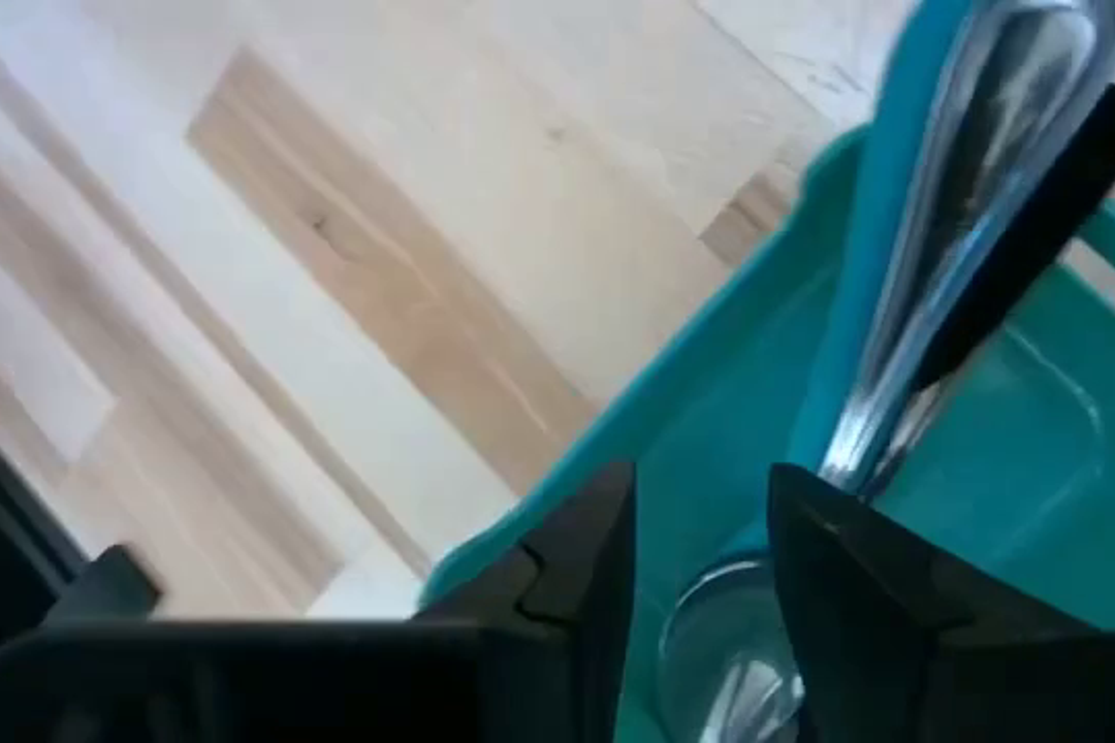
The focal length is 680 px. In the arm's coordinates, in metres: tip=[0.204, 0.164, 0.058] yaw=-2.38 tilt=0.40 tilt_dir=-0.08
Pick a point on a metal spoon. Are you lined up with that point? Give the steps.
Metal spoon: pixel (952, 228)
Where the gripper would land: (755, 431)
Offset right in the image ≈ 0.038 m
Offset up in the image ≈ 0.043 m
Image right, in the arm's axes = (cos(yaw), sin(yaw)) = (cos(-2.38), sin(-2.38)) = (-0.724, -0.690)
Image up, in the arm's axes = (-sin(yaw), cos(yaw)) = (0.690, -0.724)
Move = offset right × image right + offset up × image up = 0.038 × (-0.724, -0.690) + 0.043 × (0.690, -0.724) = (0.002, -0.057) m
New position = tip + move = (0.204, 0.164) + (0.002, -0.057) = (0.206, 0.107) m
Distance to move = √(0.002² + (-0.057)²) = 0.057 m
Lined up (within 0.02 m)? 0.057 ≥ 0.02, so no
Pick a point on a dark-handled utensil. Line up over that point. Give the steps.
Dark-handled utensil: pixel (1056, 197)
Where the gripper would land: (755, 431)
Offset right in the image ≈ 0.051 m
Offset up in the image ≈ 0.046 m
Image right, in the arm's axes = (cos(yaw), sin(yaw)) = (cos(-2.38), sin(-2.38)) = (-0.724, -0.690)
Image up, in the arm's axes = (-sin(yaw), cos(yaw)) = (0.690, -0.724)
Move = offset right × image right + offset up × image up = 0.051 × (-0.724, -0.690) + 0.046 × (0.690, -0.724) = (-0.005, -0.068) m
New position = tip + move = (0.204, 0.164) + (-0.005, -0.068) = (0.199, 0.096) m
Distance to move = √((-0.005)² + (-0.068)²) = 0.068 m
Lined up to begin with (within 0.02 m)? 0.068 ≥ 0.02, so no
